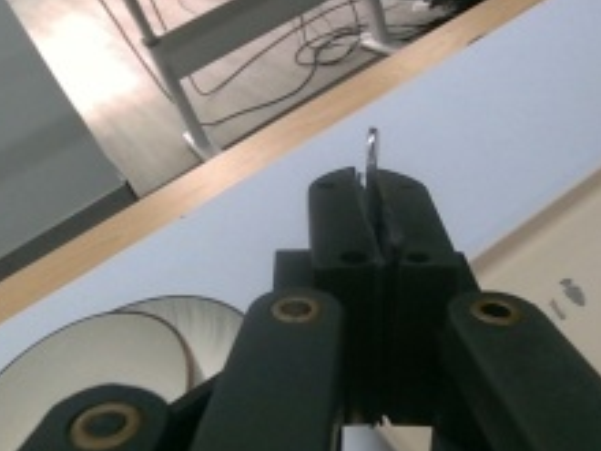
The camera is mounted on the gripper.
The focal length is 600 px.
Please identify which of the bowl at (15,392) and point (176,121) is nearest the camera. The bowl at (15,392).
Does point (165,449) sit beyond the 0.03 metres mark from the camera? Yes.
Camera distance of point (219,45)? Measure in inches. 79.0 inches.
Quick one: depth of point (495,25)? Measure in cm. 62.3 centimetres.
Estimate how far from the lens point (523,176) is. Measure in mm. 387 millimetres.
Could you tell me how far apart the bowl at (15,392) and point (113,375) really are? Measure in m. 0.045 metres.
